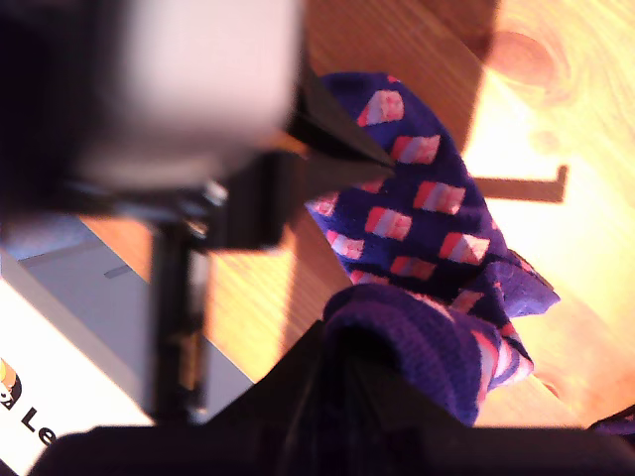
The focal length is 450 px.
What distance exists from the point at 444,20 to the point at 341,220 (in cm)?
10.8

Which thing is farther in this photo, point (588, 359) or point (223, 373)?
point (223, 373)

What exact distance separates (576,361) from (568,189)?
3.68 inches

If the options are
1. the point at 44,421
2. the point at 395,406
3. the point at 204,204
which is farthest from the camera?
the point at 44,421

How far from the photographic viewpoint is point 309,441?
9.4cm

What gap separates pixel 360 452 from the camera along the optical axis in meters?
0.090

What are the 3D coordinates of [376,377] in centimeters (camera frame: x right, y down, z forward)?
(1.1, 2.9, 9.5)

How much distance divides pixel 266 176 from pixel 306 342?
1.86 inches

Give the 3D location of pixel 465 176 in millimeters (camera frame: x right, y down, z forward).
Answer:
(70, -30, 222)

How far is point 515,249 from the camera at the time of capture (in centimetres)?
23.5

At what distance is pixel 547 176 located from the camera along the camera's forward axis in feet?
0.728

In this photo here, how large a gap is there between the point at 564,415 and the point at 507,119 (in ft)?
0.542

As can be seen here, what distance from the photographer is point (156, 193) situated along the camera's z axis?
0.113 metres

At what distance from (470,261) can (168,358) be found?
0.153 meters

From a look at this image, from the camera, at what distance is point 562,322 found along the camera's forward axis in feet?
0.784

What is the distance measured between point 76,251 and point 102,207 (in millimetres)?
218

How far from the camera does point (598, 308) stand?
9.16 inches

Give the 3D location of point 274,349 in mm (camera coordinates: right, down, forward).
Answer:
(-31, 71, 285)

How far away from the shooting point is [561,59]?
0.207 metres

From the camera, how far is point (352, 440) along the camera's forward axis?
9.9cm

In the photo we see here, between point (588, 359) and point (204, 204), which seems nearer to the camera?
point (204, 204)

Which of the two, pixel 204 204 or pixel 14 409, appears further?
pixel 14 409

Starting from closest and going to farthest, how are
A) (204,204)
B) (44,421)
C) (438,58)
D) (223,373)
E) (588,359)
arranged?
(204,204) → (438,58) → (588,359) → (223,373) → (44,421)
